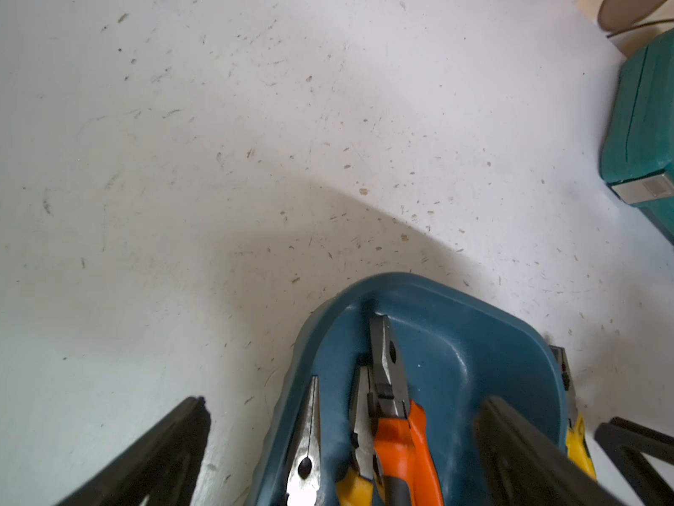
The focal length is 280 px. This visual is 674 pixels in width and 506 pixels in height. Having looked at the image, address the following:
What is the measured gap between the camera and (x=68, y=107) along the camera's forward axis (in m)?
0.151

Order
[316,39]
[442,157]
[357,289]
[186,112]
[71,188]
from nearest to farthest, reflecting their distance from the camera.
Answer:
[357,289], [71,188], [186,112], [316,39], [442,157]

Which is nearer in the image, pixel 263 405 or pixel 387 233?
pixel 263 405

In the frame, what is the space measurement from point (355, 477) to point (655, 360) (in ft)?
1.223

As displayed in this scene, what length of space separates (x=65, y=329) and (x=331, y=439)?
154 millimetres

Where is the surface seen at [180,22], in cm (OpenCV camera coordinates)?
(-9.5, -13.2, 17.5)

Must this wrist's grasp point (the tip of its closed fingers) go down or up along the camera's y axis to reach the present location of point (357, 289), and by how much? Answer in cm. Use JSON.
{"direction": "up", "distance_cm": 3.5}

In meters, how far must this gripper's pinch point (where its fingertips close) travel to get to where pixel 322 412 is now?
0.094

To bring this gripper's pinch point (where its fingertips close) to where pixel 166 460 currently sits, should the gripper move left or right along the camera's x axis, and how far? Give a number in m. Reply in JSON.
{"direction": "left", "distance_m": 0.047}

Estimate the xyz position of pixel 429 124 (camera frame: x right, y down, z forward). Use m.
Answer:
(0.077, -0.100, 0.232)

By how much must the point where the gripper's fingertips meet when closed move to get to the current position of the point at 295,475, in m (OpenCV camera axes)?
(-0.025, 0.062, 0.058)

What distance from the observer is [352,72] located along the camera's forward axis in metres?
0.212

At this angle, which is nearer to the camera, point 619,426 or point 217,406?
point 217,406

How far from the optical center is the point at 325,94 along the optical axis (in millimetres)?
203

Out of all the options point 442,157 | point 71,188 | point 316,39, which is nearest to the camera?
point 71,188

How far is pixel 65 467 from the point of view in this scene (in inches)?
5.37

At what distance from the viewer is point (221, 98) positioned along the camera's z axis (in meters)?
0.178

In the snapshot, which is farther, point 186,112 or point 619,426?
point 619,426

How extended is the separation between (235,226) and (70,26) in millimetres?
131

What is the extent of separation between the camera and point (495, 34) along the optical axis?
0.890 ft

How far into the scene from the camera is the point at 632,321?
30.0 cm

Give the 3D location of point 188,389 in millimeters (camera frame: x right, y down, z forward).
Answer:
(-81, 69, 156)

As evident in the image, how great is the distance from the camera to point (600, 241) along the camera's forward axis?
0.295 metres

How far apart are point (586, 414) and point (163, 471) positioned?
0.349 m

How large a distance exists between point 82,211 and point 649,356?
51.8 cm

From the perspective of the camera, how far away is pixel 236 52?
18.4cm

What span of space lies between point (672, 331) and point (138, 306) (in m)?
0.534
